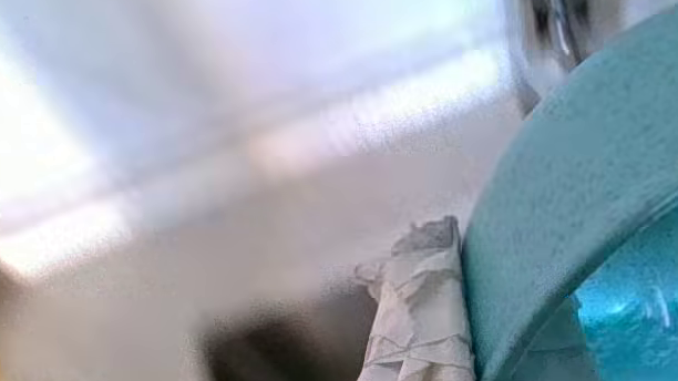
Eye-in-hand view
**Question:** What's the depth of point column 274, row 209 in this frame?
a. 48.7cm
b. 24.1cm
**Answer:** a

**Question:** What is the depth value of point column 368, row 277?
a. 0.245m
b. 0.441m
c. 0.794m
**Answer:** b

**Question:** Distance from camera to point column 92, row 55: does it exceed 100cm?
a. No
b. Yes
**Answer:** a

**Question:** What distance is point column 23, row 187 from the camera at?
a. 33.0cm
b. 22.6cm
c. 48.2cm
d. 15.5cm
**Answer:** c

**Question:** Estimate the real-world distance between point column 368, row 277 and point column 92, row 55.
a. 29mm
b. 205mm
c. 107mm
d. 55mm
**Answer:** b

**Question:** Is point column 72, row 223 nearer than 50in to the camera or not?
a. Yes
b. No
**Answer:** a

